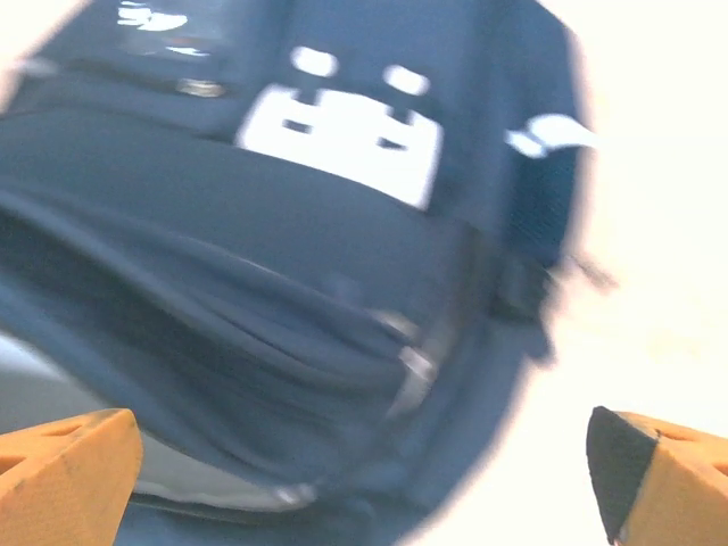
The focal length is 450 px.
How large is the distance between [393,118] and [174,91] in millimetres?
132

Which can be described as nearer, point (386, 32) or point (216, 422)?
point (216, 422)

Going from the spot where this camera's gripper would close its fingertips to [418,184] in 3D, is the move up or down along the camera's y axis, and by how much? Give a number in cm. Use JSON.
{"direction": "up", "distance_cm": 8.1}

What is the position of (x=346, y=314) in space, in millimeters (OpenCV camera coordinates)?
(-7, 21, 217)

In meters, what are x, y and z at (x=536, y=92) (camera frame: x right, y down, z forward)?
(0.107, -0.109, 0.273)

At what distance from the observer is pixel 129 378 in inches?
8.28

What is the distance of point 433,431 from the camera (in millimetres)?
243

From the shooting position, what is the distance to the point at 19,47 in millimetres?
400

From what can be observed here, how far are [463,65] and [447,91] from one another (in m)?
0.02

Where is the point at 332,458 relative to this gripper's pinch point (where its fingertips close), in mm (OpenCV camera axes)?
(-15, 63, 135)

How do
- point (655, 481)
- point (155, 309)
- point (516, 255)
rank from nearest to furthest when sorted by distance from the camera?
point (655, 481) < point (155, 309) < point (516, 255)

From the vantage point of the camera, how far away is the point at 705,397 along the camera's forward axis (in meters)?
0.26

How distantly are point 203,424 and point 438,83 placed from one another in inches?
9.01

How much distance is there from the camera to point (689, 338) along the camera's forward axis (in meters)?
0.27

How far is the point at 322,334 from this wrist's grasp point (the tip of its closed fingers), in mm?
125

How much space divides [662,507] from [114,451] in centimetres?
9.8

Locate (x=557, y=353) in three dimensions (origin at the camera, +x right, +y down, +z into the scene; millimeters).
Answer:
(122, 52, 277)

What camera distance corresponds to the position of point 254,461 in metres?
0.22

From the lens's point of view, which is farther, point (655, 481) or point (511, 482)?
point (511, 482)

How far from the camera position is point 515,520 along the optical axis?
25.0 centimetres

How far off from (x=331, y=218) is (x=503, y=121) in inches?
4.95

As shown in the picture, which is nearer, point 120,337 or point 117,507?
point 117,507

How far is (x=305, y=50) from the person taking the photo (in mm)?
282

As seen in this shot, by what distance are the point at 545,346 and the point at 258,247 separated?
18.4cm

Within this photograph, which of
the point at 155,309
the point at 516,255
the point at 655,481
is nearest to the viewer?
the point at 655,481

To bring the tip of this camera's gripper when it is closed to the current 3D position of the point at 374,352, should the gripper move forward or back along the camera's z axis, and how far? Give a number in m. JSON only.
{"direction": "forward", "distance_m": 0.129}

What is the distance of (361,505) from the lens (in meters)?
0.23
